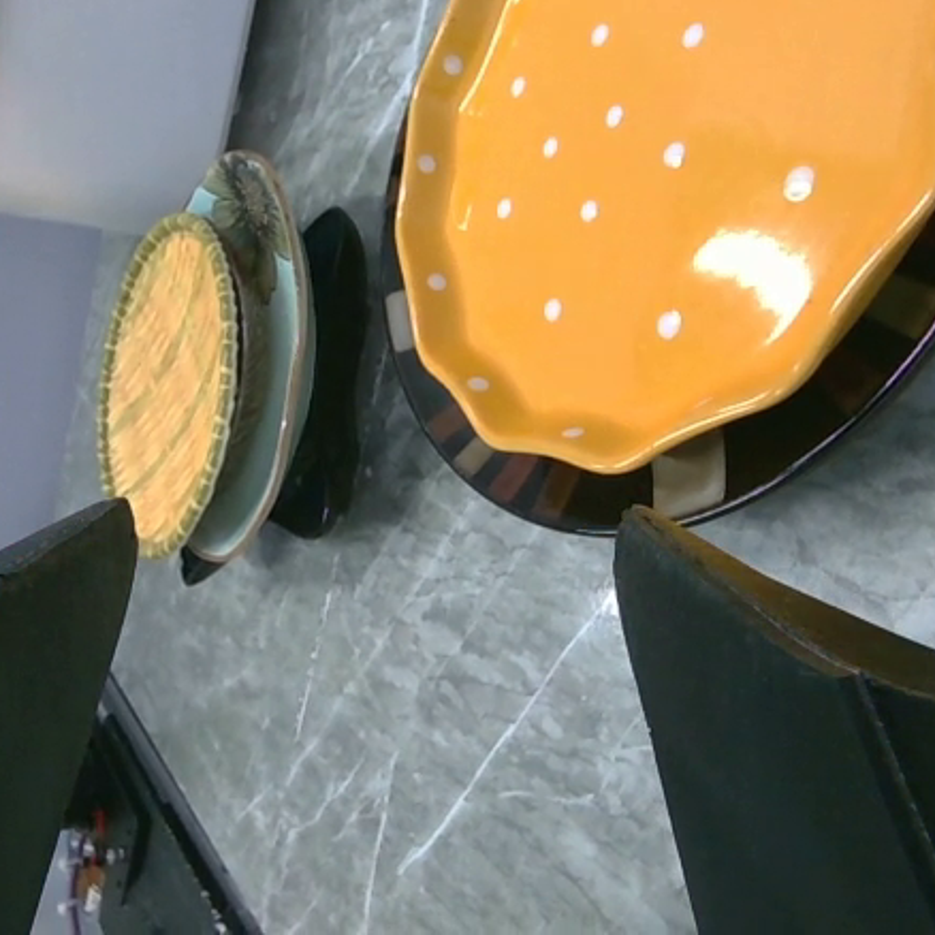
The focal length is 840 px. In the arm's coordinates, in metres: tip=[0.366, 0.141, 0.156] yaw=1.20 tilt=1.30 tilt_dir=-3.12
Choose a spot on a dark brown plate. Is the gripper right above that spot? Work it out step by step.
Dark brown plate: pixel (750, 455)
Spot straight below the gripper: (800, 552)
Error right in the picture ≈ 0.008 m, ignoring height (the point only appears left of the landing spot because of the viewpoint)
Error up in the picture ≈ 0.023 m
Picture right, in the arm's axes = (cos(yaw), sin(yaw)) = (cos(1.20), sin(1.20)) = (0.362, 0.932)
Picture up, in the arm's axes = (-sin(yaw), cos(yaw)) = (-0.932, 0.362)
Move = error right × picture right + error up × picture up = 0.008 × (0.362, 0.932) + 0.023 × (-0.932, 0.362) = (-0.019, 0.016) m
Goal = tip + move = (0.366, 0.141) + (-0.019, 0.016) = (0.347, 0.157) m
Distance to move = √((-0.019)² + 0.016²) = 0.025 m
Lined up (within 0.02 m)? 0.025 ≥ 0.02, so no
